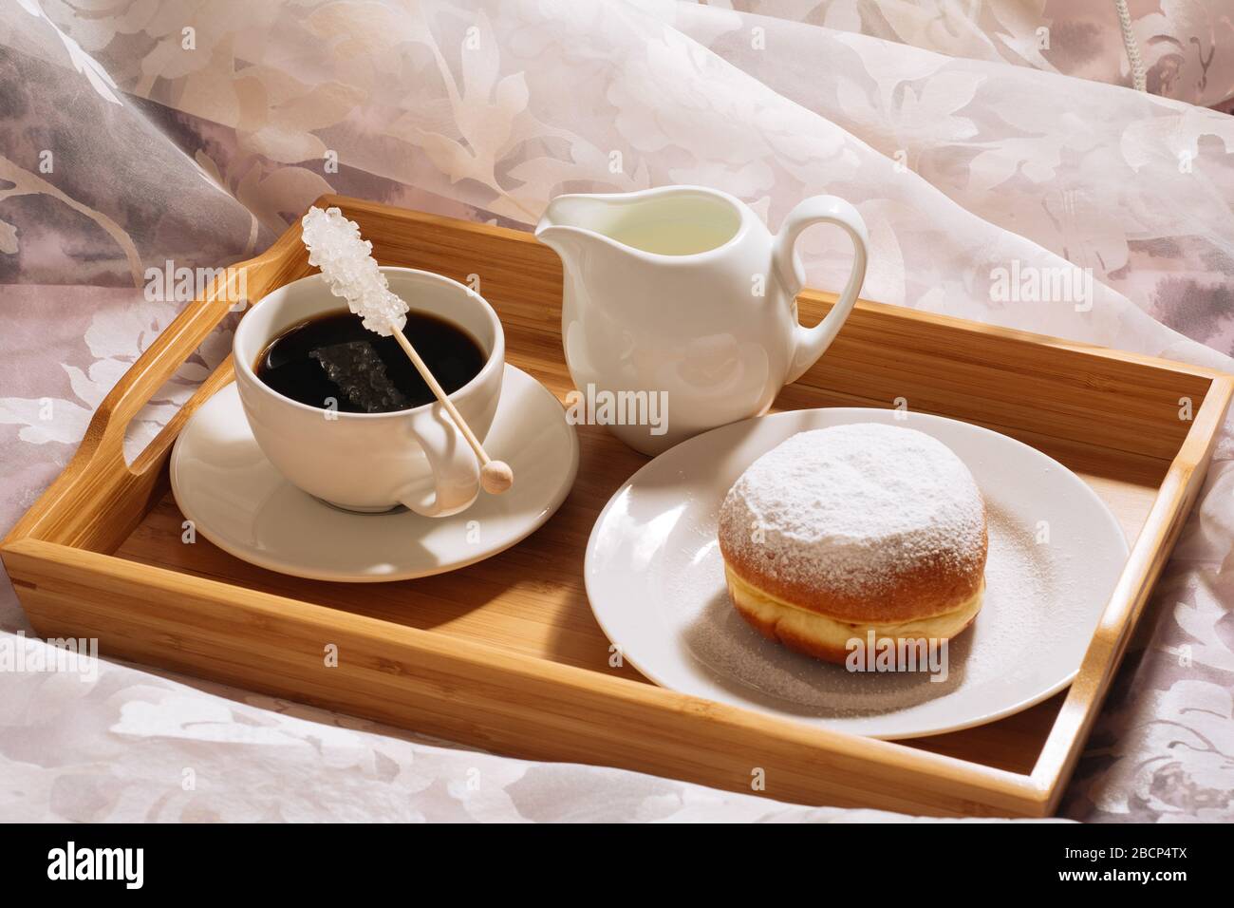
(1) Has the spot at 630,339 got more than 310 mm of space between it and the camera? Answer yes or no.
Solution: Yes
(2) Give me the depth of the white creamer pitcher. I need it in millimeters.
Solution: 758
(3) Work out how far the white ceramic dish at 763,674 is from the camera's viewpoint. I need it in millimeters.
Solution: 702
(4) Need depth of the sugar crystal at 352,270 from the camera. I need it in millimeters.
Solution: 735
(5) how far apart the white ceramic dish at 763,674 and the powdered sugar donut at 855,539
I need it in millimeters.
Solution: 58
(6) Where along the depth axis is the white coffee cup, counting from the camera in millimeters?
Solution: 718
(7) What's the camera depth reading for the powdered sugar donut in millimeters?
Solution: 684
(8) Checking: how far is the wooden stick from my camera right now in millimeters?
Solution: 727
